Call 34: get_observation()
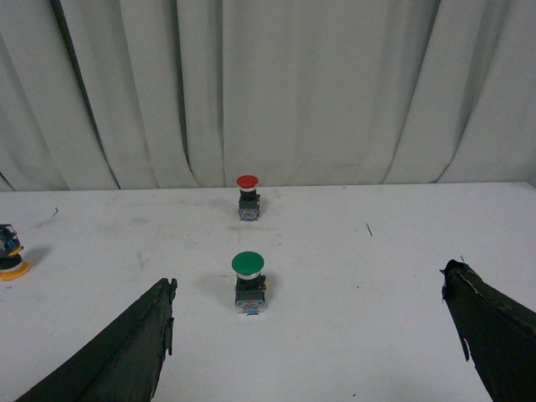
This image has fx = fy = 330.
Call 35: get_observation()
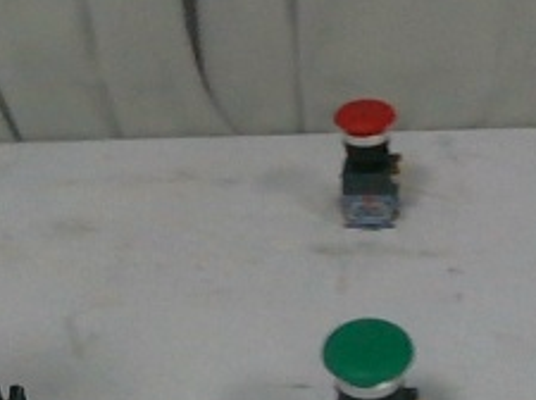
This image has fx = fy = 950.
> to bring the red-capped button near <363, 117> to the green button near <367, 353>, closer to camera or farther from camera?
closer
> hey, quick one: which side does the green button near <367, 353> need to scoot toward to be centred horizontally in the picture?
left
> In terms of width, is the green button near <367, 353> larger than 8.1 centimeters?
nope
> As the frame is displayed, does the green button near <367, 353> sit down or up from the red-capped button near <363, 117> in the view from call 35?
down
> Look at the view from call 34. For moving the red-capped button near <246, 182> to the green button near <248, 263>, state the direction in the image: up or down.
down
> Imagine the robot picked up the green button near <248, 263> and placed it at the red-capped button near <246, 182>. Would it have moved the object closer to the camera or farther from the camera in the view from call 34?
farther
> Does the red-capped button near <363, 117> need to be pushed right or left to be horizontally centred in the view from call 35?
left
